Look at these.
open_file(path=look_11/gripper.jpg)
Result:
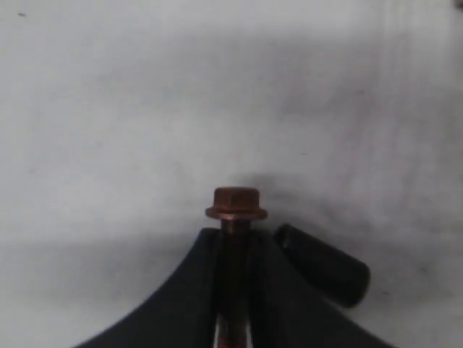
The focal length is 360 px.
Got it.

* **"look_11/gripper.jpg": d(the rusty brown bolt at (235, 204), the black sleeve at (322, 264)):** 36 mm
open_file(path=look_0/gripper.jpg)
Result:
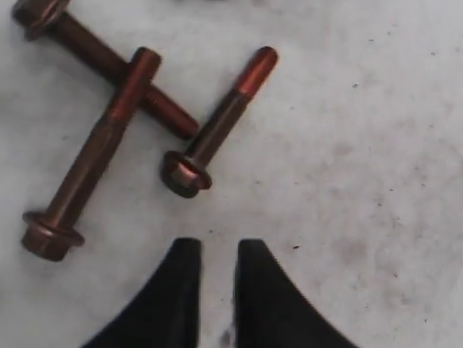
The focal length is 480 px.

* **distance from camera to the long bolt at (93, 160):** 151 mm
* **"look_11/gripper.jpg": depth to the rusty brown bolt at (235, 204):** 109 mm
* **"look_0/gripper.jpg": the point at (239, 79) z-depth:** 191 mm
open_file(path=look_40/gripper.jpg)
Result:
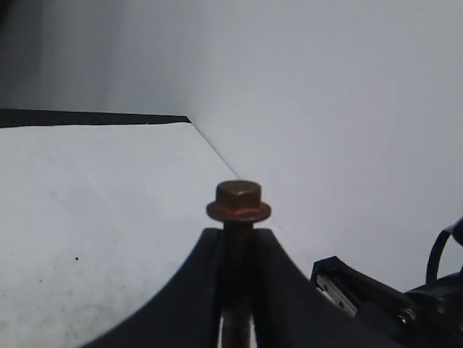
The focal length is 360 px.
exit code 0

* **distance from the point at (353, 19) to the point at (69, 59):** 838 mm
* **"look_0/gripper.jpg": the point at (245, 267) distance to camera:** 102 mm
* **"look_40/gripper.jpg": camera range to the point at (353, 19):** 653 mm
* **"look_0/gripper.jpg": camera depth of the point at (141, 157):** 174 mm
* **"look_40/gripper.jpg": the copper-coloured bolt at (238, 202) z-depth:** 104 mm
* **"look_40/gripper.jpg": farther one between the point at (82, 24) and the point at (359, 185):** the point at (82, 24)
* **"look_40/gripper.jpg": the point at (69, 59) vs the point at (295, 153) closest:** the point at (295, 153)
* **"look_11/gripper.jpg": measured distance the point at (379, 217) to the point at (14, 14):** 149 mm
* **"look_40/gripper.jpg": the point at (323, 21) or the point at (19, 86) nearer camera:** the point at (323, 21)
